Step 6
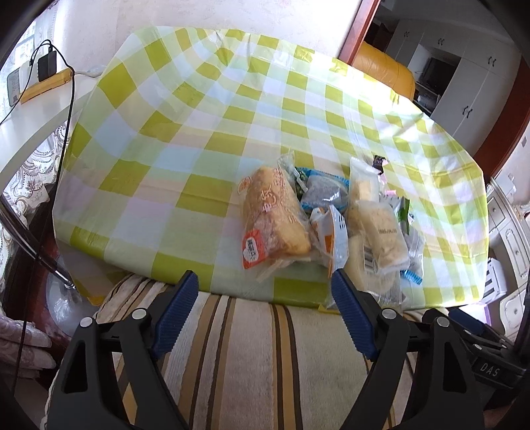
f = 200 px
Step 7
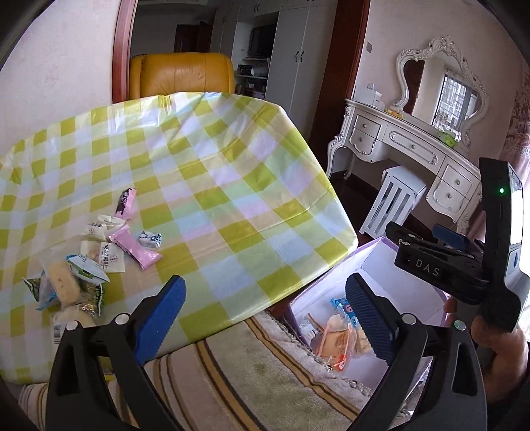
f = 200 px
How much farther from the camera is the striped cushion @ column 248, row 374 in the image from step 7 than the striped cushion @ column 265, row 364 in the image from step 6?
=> 37 mm
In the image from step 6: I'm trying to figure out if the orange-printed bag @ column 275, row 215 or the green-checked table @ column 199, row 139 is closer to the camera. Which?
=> the orange-printed bag
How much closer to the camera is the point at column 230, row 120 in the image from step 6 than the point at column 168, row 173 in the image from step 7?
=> 84 mm
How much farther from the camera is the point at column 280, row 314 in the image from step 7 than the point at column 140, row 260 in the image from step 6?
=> 105 mm
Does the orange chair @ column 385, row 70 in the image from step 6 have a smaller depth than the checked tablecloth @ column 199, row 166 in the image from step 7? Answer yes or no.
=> no
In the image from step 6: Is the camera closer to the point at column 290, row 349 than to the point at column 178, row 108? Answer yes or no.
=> yes
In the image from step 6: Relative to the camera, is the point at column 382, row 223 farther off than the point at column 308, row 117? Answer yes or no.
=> no
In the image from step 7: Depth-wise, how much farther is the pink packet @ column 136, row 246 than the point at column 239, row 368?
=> 98 mm
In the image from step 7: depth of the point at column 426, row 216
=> 1378 mm
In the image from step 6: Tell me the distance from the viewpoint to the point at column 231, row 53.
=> 414 mm
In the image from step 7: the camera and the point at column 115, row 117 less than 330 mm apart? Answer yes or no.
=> no
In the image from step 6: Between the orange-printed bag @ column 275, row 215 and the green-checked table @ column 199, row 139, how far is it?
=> 205 mm
